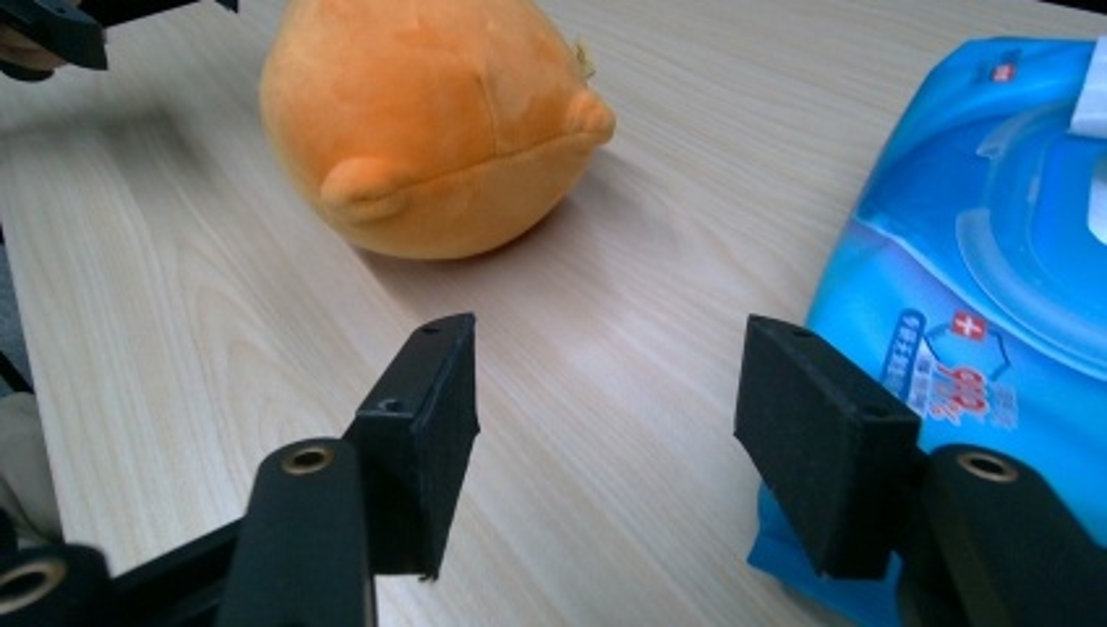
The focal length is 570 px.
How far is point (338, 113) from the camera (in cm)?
18.5
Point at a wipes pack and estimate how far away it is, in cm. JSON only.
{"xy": [993, 236], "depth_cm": 14.7}
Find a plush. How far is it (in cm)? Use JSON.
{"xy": [424, 124], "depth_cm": 18.7}
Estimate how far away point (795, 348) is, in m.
0.085
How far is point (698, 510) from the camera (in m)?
0.169
